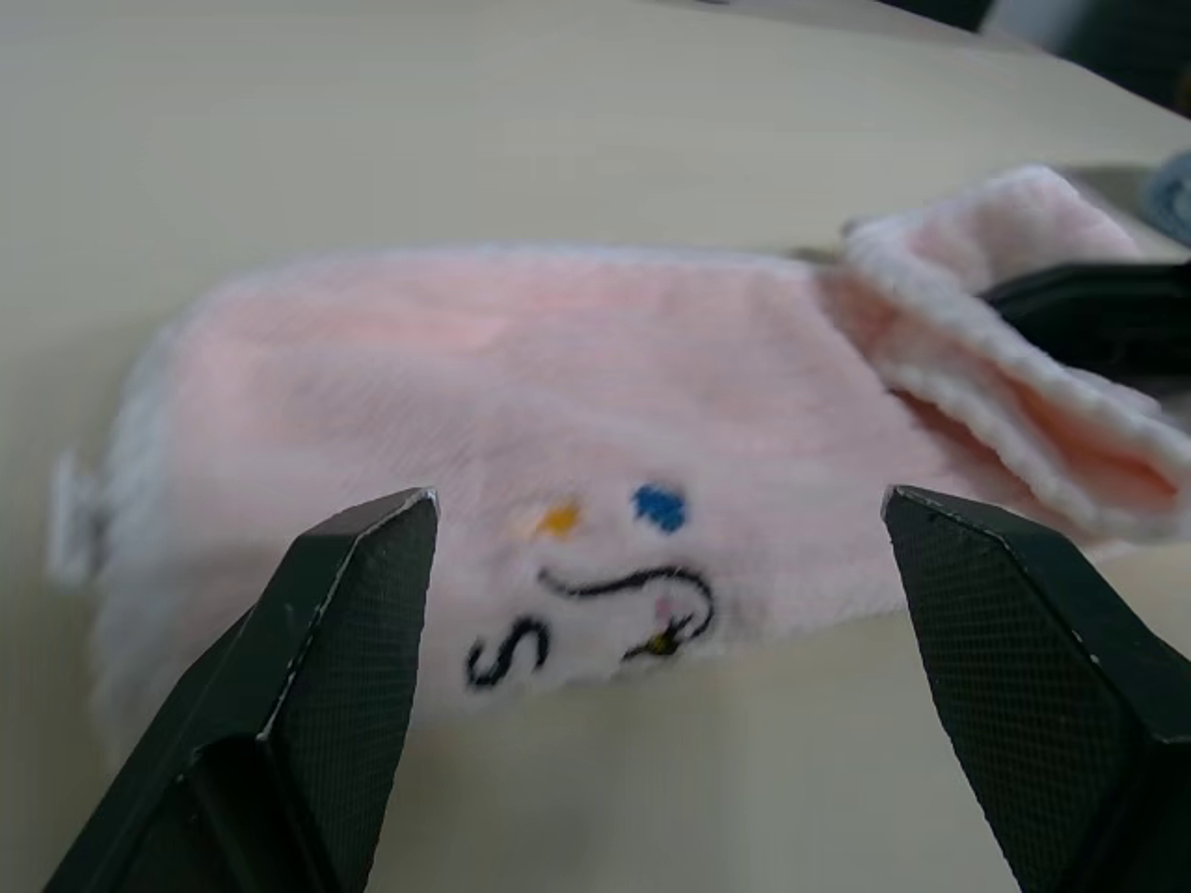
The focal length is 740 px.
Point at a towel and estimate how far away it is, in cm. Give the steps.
Location: (659, 438)
Endpoints: (50, 569), (1016, 336)
Size in the image = sqrt((1016 - 50)^2 + (569 - 336)^2) = 994 px
Actual size: about 20.2 cm
Depth = focal length * actual size / size in the image = 740 * 20.2 / 994 = 15.0 cm
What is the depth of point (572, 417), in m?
0.15
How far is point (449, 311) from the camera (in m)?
0.17
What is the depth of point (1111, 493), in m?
0.16
